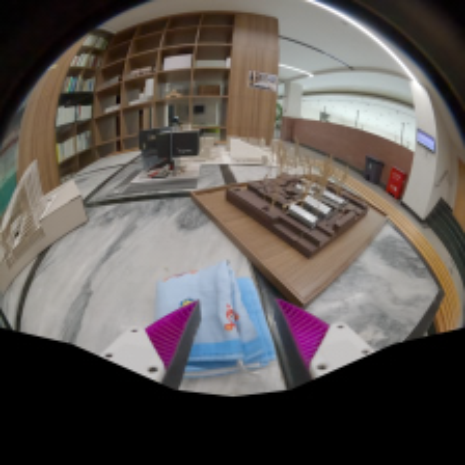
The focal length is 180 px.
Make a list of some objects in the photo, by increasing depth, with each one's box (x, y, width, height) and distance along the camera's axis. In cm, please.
- blue folded towel: [156, 262, 120, 116]; 16.6 cm
- wooden board: [191, 183, 195, 122]; 28.7 cm
- brown architectural model: [226, 162, 141, 95]; 42.3 cm
- white architectural model: [230, 137, 40, 27]; 102.4 cm
- black trash bin: [365, 156, 19, 29]; 266.9 cm

